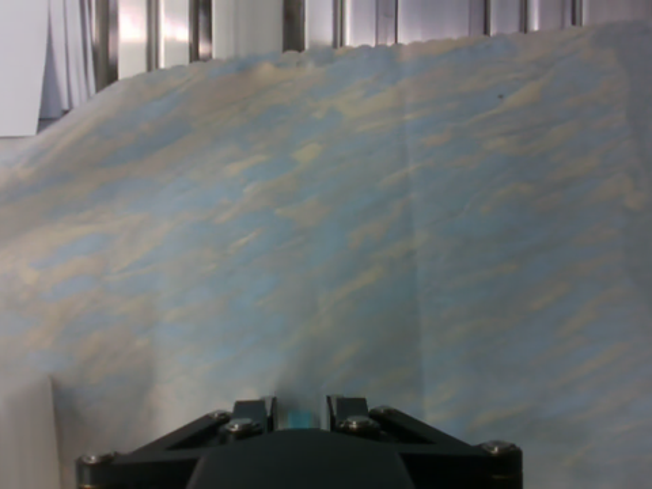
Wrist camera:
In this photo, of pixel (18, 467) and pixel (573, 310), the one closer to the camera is pixel (18, 467).
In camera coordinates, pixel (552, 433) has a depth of 27.1 centimetres.
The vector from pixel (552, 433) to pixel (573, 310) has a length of 5.4 centimetres.
